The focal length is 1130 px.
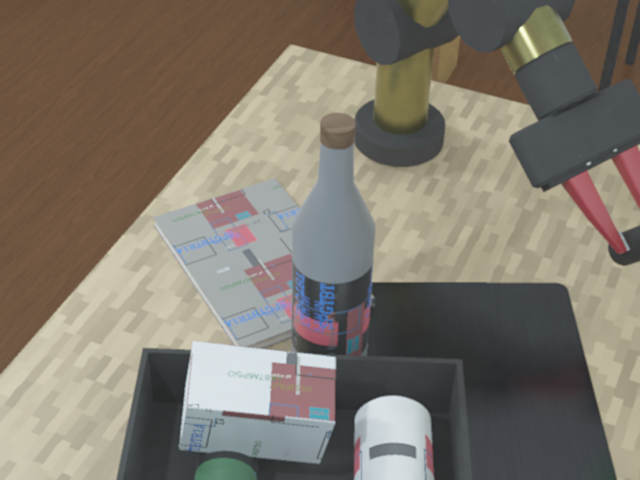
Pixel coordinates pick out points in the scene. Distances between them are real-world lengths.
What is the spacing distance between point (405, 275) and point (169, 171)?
164.4 cm

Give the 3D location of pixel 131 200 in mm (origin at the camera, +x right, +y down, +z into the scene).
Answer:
(-455, -95, 2726)

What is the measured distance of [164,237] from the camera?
1.28 metres

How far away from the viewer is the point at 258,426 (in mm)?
960

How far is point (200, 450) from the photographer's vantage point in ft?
3.26

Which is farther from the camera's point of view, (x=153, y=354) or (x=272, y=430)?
(x=153, y=354)

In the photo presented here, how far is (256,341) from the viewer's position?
1154mm

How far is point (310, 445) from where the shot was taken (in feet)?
3.23

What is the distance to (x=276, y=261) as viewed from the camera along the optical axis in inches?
49.02

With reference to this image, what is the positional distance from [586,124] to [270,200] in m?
0.39

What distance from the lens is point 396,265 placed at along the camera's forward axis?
126.5cm

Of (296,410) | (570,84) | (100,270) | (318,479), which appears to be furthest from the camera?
(100,270)

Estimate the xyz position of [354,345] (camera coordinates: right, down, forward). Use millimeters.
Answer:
(33, 102, 1088)

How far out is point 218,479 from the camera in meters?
0.98

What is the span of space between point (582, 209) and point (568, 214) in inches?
8.38

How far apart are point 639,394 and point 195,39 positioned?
2374mm

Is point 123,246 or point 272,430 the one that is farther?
point 123,246
